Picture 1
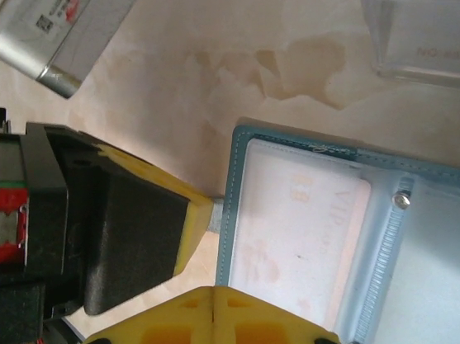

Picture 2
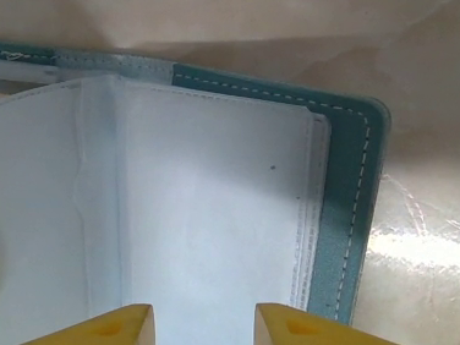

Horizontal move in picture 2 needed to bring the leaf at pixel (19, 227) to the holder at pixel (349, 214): right.
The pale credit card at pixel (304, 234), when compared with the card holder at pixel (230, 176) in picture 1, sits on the right.
